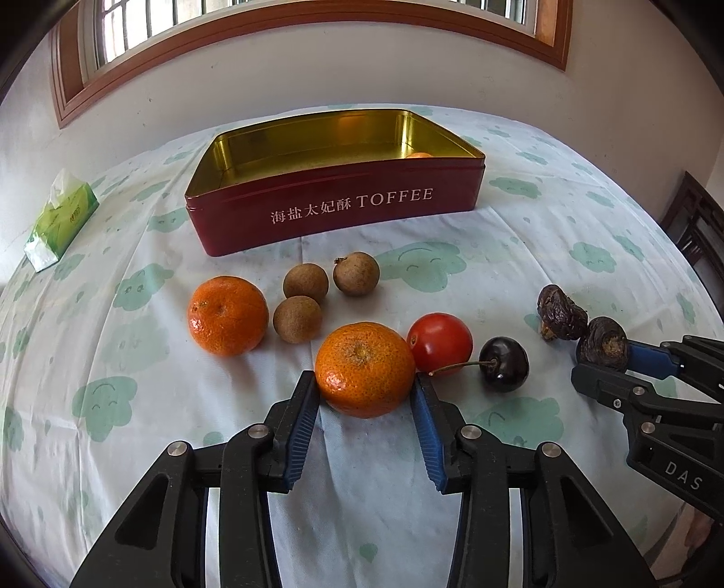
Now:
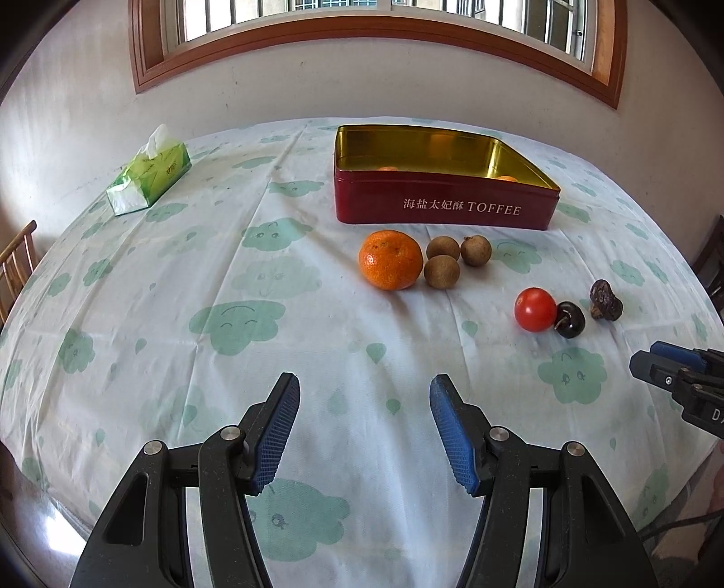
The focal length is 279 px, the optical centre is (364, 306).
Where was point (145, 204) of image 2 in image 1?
[55, 258]
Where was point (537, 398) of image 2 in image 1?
[439, 493]
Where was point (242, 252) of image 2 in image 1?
[111, 314]
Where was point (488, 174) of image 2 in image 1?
[400, 154]
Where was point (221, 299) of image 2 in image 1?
[92, 376]
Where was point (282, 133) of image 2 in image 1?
[187, 148]
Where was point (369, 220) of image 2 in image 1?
[232, 251]
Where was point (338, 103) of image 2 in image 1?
[253, 103]
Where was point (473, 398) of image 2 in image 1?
[336, 504]
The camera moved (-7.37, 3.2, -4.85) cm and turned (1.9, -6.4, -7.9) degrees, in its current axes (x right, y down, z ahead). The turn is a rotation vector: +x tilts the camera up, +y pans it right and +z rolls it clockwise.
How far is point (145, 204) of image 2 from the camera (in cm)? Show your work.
Match in image 1: (55, 258)
Lens distortion: too large to triangulate
Depth by eye ≈ 28.7 cm
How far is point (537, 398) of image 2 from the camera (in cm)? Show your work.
Match in image 1: (439, 493)
Lens distortion: too large to triangulate
Depth by eye ≈ 13.8 cm
